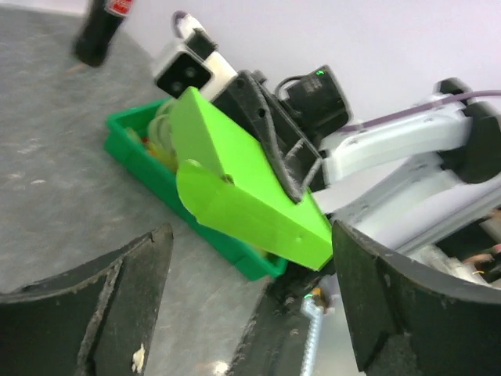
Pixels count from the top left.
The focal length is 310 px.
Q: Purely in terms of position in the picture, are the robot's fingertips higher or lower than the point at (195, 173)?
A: In the picture, the robot's fingertips appear lower than the point at (195, 173).
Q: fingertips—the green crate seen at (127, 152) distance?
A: Estimated at 39.3 cm.
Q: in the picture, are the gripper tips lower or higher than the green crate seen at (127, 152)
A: In the picture, the gripper tips appear lower than the green crate seen at (127, 152).
